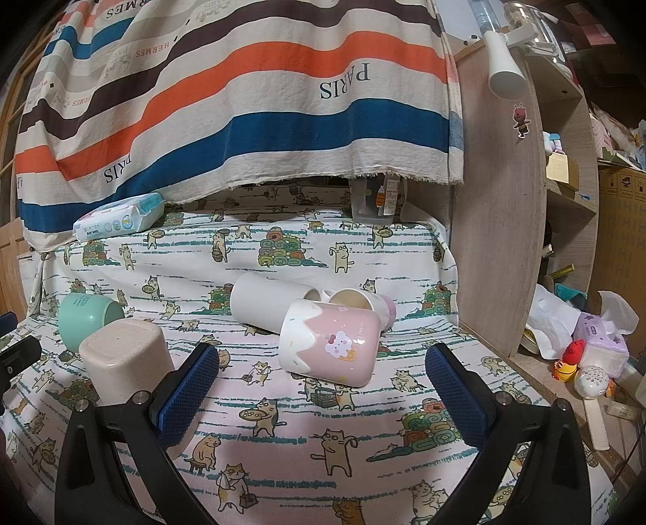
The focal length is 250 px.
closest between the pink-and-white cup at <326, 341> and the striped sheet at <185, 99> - the pink-and-white cup
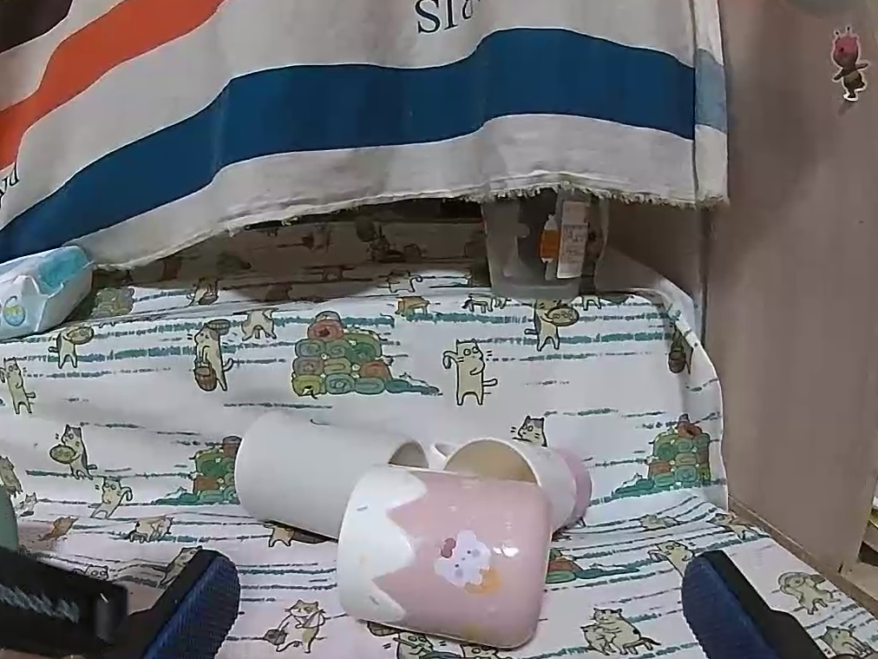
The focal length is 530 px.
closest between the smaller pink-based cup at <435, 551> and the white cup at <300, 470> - the smaller pink-based cup
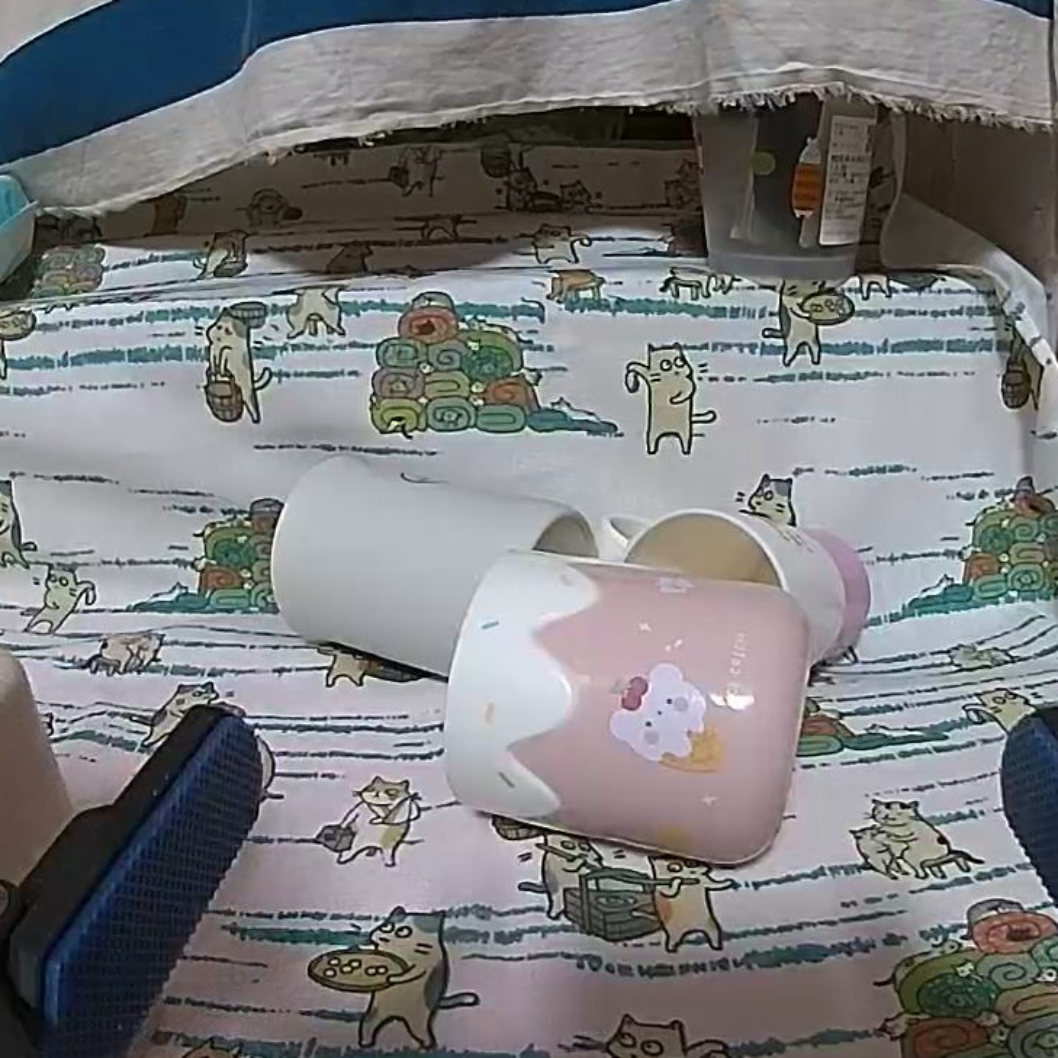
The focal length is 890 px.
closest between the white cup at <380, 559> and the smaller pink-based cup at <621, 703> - the smaller pink-based cup
